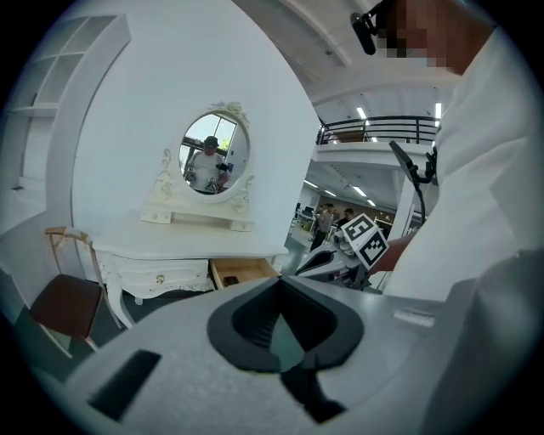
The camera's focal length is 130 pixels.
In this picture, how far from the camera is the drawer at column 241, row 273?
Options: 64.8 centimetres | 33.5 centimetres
64.8 centimetres

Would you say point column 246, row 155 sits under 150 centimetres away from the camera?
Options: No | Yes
Yes

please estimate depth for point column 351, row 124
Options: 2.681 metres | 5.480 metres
2.681 metres

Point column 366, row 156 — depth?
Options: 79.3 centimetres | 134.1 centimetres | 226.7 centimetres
226.7 centimetres

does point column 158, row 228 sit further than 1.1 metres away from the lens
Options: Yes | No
No

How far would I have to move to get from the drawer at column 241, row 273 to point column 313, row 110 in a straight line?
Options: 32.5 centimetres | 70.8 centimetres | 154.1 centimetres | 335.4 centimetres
154.1 centimetres

